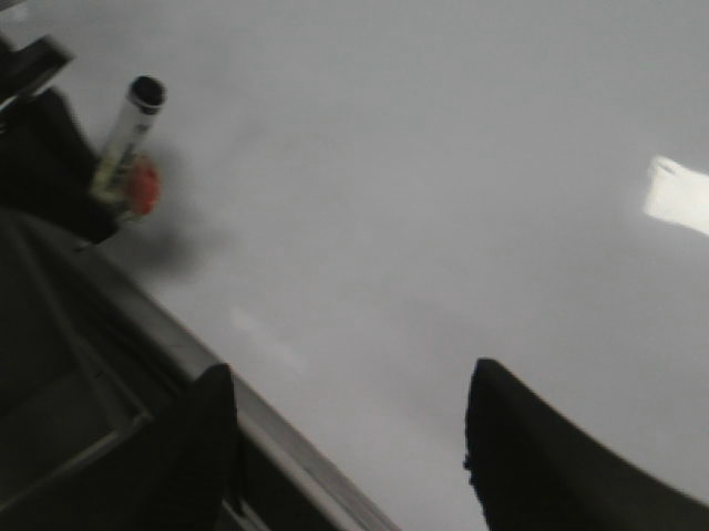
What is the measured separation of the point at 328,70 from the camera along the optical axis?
0.338m

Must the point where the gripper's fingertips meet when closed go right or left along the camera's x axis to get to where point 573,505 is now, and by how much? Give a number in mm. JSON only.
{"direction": "right", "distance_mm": 25}

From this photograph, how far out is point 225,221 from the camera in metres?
0.339

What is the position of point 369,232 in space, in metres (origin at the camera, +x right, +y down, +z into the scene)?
(0.006, -0.012, 0.297)

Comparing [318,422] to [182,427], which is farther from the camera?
[318,422]

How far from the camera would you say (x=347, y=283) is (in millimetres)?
295

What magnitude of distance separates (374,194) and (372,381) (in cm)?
10.2

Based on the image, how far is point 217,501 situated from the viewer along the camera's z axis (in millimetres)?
96

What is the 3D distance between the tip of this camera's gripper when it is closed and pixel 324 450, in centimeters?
17.4

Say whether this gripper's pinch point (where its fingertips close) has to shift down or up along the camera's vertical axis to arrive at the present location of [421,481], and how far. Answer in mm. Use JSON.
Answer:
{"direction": "down", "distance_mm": 75}

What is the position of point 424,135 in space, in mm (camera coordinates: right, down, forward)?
(36, -65, 299)

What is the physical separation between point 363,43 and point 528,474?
0.300 m

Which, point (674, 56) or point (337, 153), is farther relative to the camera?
point (337, 153)

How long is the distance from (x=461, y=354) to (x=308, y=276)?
9.6cm

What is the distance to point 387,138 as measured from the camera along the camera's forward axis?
30.8 centimetres

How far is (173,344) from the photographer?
0.324 metres

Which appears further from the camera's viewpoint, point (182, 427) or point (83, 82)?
point (83, 82)

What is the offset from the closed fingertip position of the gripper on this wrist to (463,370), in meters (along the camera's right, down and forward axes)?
(0.049, 0.024, 0.142)

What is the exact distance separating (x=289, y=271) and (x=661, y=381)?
0.625ft

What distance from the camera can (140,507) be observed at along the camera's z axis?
0.065 m

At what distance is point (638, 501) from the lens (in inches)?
2.59

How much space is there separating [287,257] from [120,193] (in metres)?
0.094

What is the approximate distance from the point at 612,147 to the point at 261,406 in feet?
0.721

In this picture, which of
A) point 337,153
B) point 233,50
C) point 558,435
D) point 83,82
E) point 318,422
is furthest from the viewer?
point 83,82

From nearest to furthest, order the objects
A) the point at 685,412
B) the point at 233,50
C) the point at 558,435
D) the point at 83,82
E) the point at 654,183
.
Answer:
the point at 558,435
the point at 685,412
the point at 654,183
the point at 233,50
the point at 83,82

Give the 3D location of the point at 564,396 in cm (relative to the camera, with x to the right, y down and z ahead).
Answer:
(9.0, 6.3, 24.0)

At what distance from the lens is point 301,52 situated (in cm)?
35.1
